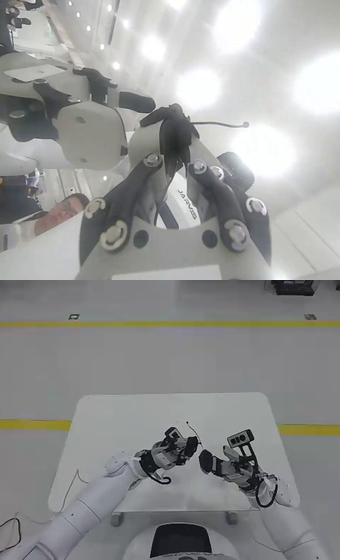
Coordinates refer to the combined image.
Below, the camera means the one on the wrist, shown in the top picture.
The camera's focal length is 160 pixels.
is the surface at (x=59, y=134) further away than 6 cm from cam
yes

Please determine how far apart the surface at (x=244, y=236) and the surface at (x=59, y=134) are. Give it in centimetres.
~13.7 cm

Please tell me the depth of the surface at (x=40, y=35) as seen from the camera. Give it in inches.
229.2 in, roughly.

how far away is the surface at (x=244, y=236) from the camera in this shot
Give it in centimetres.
Depth: 6.0 cm.

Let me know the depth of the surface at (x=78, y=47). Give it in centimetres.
Approximately 605.2 cm.

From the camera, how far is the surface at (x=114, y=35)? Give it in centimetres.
It's about 513.6 cm away.

